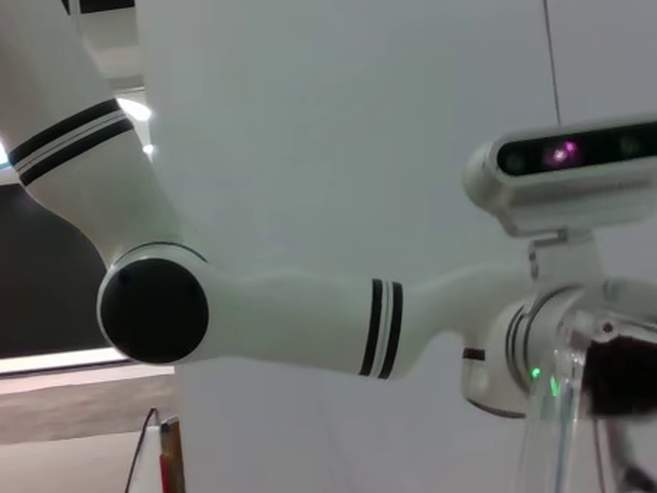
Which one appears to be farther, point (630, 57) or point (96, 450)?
point (96, 450)

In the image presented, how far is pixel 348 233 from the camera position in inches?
32.16

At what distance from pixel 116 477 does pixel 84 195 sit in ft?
12.173

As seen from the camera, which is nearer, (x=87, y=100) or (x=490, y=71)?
(x=87, y=100)

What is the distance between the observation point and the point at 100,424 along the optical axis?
4.564 metres

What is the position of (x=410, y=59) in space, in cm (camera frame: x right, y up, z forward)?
(7.6, 17.2, 80.1)

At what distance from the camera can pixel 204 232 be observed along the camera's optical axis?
2.736 ft

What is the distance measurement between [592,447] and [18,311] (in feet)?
16.317

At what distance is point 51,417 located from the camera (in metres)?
4.749

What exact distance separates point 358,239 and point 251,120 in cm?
15.1

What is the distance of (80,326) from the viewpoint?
5.243 metres

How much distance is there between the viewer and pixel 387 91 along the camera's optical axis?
0.805 m

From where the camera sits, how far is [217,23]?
824mm

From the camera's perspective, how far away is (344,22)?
0.808 meters

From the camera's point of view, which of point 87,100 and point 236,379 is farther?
point 236,379

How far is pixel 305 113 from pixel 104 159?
0.368m

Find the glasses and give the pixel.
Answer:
(553, 444)

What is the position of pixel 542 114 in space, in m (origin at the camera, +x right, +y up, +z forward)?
(0.192, 0.118, 0.786)
